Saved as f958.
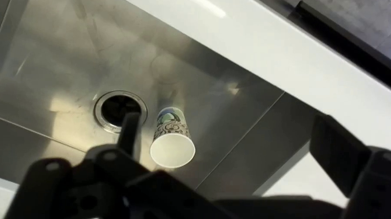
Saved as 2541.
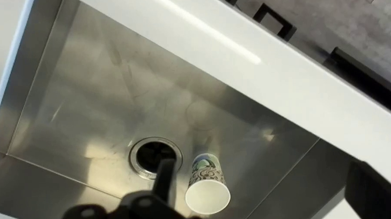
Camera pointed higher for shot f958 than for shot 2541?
No.
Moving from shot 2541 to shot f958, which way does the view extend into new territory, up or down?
Down.
